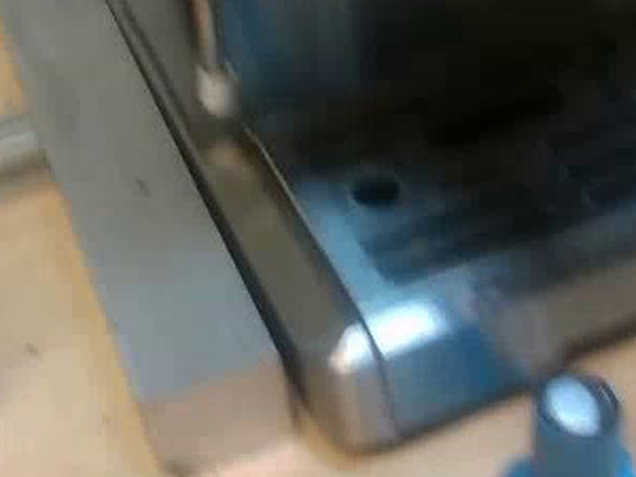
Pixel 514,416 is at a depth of 18.2 in.
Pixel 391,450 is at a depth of 18.0 in.
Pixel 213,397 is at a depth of 17.1 in.
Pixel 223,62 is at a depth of 18.7 in.
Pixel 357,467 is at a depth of 17.9 in.
